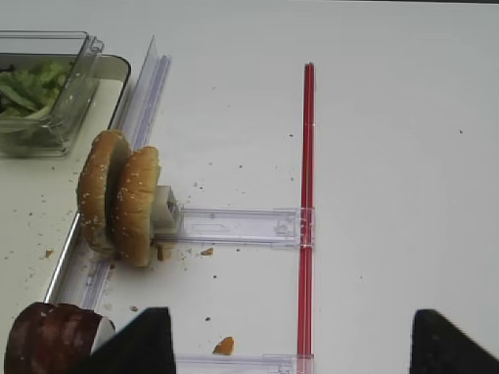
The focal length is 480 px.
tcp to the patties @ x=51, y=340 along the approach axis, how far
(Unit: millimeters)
138 millimetres

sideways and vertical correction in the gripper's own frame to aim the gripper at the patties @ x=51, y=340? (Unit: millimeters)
left: 142 millimetres, down: 100 millimetres

